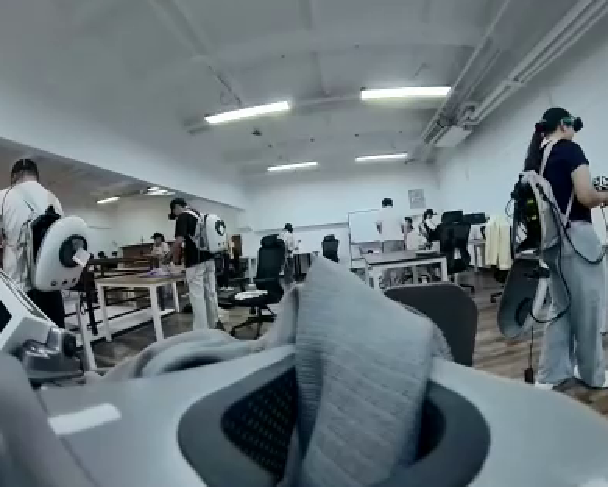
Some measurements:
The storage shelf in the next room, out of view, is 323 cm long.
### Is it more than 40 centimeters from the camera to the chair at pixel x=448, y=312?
yes

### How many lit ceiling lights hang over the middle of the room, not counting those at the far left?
four

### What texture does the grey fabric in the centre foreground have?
ribbed or quilted lines

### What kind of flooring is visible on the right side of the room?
wood-look planks

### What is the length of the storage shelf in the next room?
323 cm

